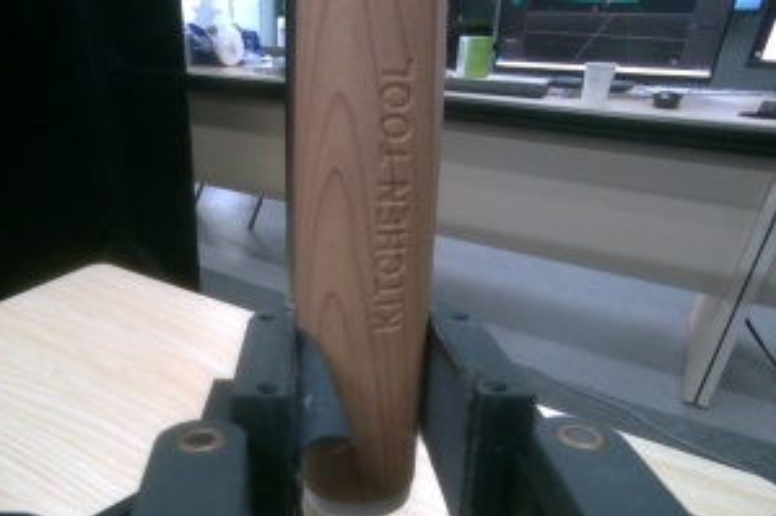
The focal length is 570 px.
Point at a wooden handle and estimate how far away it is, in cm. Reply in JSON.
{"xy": [367, 42], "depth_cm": 7.7}
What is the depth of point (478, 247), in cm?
237.3
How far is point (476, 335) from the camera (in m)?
0.090
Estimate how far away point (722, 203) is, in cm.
126.1
